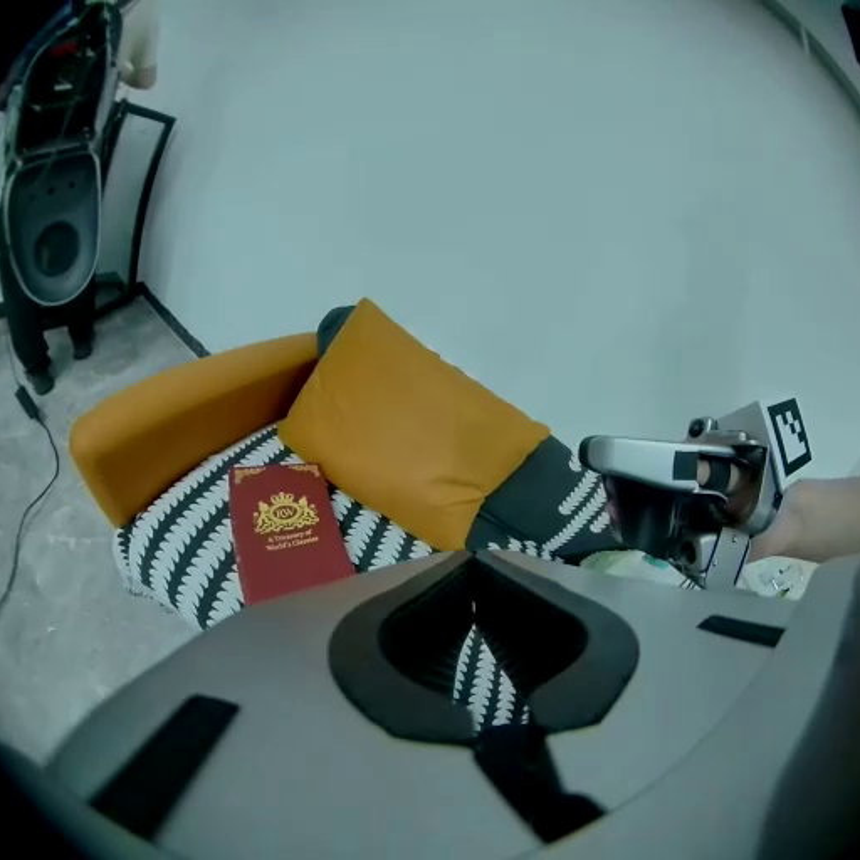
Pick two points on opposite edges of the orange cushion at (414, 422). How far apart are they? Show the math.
Real size: about 32.2 cm
Opposite edges: (359, 499), (453, 368)
Apparent size = sqrt((453 - 359)^2 + (499 - 368)^2) = 161 px
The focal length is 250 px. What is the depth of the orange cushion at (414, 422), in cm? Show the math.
Depth = focal length * real size / apparent size = 250 * 32.2 / 161 = 50.0 cm
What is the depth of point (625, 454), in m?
0.154
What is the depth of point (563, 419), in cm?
59.5
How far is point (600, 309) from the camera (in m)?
0.479
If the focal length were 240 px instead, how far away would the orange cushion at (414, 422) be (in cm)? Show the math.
Depth = focal length * real size / apparent size = 240 * 32.2 / 161 = 48.0 cm
